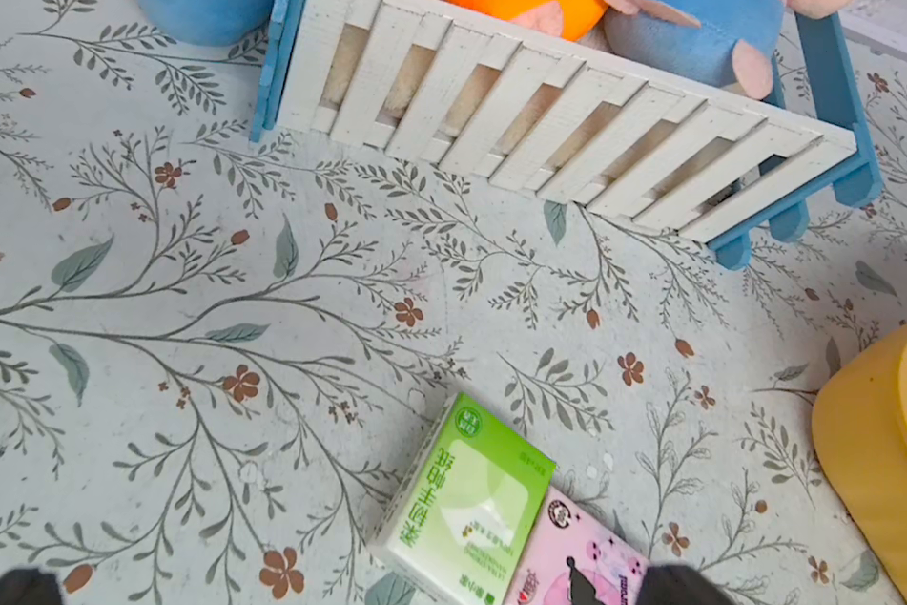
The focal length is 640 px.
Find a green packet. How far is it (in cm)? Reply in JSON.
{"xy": [464, 511], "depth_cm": 26.7}
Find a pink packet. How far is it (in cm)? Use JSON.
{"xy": [579, 571], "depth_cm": 27.0}
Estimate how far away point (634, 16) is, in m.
0.315
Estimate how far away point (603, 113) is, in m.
0.315
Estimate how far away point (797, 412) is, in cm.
35.2
